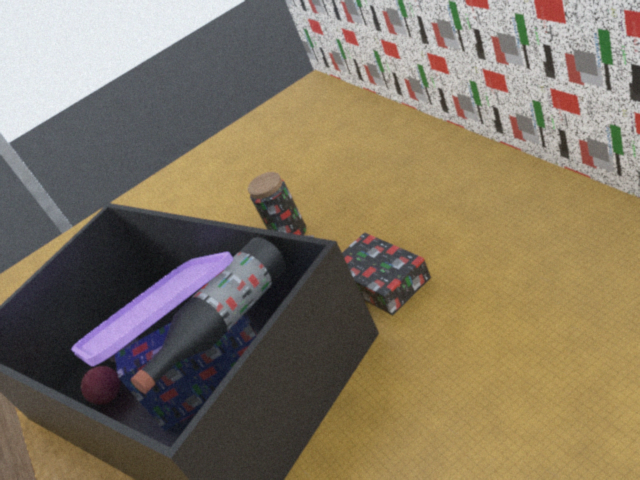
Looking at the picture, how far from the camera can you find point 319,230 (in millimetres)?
1486

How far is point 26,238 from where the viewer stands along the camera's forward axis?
3969 millimetres

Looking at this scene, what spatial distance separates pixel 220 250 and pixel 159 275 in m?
0.311

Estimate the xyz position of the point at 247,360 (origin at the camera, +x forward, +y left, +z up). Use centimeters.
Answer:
(95.2, 9.9, -16.5)

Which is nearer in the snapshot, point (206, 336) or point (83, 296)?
point (206, 336)

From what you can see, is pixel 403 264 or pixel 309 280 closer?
pixel 309 280

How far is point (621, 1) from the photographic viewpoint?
39.23 inches

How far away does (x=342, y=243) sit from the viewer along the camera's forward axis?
1425 millimetres

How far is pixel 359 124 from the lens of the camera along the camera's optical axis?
175.9cm

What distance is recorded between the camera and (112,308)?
1472mm

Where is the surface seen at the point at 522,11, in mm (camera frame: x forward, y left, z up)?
(1182, -344, 388)

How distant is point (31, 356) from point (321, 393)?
61.2 cm

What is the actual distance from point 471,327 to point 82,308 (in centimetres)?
78.2

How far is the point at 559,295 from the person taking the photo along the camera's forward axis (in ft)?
3.682

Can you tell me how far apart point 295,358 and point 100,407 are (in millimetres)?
492

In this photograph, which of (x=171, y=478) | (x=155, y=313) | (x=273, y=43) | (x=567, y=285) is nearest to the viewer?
(x=171, y=478)

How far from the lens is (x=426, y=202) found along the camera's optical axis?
4.677ft

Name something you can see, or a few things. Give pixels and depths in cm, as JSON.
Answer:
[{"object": "ball", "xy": [100, 385], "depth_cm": 127.4}, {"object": "box", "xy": [385, 272], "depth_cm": 123.3}]
